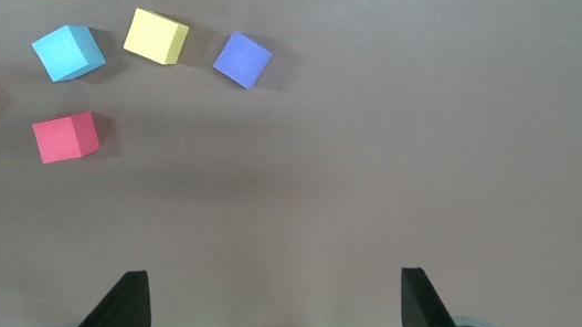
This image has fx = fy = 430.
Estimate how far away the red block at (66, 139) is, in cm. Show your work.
Physical size ≈ 5.9 cm
Endpoints: (62, 118), (71, 158)
Apparent size = sqrt((71 - 62)^2 + (158 - 118)^2) = 41 px
Depth = focal length * physical size / apparent size = 430 * 5.9 / 41 = 61.9 cm
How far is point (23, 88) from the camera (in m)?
0.67
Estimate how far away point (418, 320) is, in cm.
12.7
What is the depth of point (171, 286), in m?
0.72
